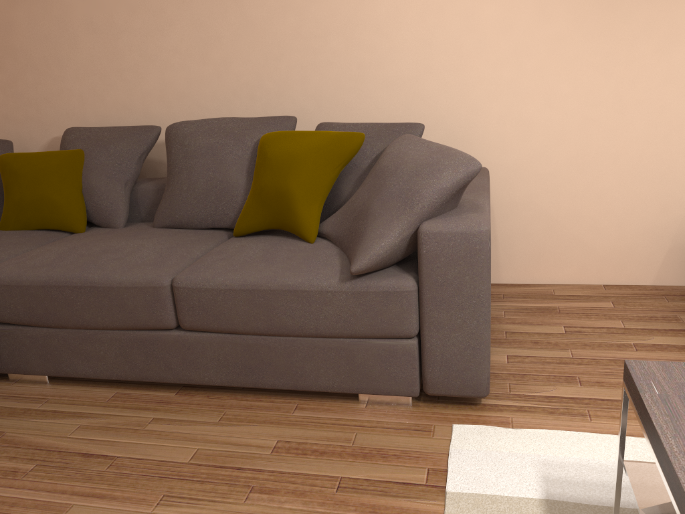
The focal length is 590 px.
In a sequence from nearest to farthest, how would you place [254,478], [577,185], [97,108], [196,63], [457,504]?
[457,504]
[254,478]
[577,185]
[196,63]
[97,108]

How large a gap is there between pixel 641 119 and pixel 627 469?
88.5 inches

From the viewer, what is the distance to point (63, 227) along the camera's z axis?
333cm

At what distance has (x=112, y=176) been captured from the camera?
3381 mm

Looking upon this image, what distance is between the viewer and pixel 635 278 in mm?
3442

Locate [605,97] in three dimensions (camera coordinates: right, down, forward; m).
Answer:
(1.41, -0.86, 3.18)

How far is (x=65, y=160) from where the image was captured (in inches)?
134

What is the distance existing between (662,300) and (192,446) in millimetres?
2548

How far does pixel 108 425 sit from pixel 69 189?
1.53 meters

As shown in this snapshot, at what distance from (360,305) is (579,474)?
3.09 feet

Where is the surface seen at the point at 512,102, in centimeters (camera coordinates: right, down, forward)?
(94, -86, 330)

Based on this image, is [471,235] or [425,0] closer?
[471,235]

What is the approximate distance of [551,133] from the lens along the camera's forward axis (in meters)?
3.30

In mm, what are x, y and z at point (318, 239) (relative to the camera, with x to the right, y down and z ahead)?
(-112, -81, 2715)

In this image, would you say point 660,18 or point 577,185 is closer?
point 660,18

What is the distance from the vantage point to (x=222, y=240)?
2989 millimetres

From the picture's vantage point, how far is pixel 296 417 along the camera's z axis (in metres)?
2.38

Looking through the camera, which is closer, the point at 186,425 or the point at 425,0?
the point at 186,425

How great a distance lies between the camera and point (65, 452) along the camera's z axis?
227cm

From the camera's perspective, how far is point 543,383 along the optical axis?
249 centimetres

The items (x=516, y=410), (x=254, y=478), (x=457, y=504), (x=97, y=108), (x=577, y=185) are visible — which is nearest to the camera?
(x=457, y=504)

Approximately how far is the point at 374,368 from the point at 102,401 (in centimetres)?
123

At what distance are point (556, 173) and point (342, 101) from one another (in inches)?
51.2
